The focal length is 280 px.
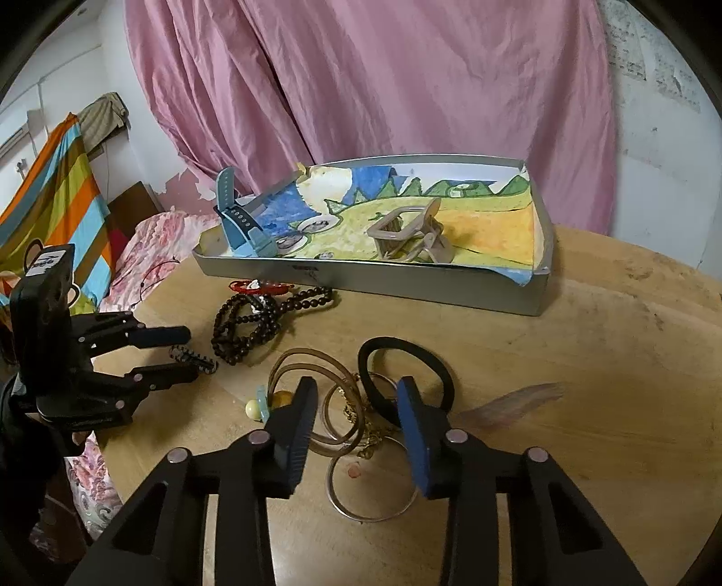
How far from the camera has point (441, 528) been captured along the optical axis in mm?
90

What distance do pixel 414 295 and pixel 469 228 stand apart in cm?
10.3

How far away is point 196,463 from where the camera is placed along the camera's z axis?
65 mm

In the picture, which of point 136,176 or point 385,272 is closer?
point 385,272

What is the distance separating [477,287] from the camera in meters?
0.153

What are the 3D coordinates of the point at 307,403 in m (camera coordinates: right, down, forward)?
(-0.018, 0.033, 0.096)

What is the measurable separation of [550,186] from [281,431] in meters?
0.827

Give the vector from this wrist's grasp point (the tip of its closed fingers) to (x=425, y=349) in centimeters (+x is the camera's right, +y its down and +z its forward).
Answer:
(4.0, -1.6, 3.0)

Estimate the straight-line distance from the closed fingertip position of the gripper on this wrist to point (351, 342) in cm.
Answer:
5.2

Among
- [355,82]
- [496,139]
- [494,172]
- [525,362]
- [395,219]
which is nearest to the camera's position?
[525,362]

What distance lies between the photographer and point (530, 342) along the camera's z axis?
0.142m

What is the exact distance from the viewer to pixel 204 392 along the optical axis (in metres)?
0.176

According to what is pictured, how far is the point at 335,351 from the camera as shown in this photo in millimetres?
175

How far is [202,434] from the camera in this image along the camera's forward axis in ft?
0.495

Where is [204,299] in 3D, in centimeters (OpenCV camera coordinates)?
(-16.3, -1.6, 26.6)

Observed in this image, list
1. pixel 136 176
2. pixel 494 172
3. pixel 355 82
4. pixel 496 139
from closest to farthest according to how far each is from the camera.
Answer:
pixel 494 172 → pixel 496 139 → pixel 355 82 → pixel 136 176

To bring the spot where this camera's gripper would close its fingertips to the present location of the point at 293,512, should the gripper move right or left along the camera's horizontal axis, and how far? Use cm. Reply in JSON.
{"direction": "left", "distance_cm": 3.2}

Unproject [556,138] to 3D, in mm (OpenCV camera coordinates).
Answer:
(502, -442, 454)

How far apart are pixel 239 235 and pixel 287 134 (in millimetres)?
623

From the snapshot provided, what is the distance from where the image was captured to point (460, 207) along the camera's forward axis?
0.261m

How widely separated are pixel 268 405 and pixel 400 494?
7.9 centimetres

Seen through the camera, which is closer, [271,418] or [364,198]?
[271,418]

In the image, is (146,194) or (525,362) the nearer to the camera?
(525,362)

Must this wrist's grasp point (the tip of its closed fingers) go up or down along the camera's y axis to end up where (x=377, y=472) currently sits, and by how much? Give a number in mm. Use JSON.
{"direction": "down", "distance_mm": 39}

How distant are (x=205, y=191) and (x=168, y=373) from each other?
1.751 metres

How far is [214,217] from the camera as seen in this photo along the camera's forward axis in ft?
4.406

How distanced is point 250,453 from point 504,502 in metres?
0.108
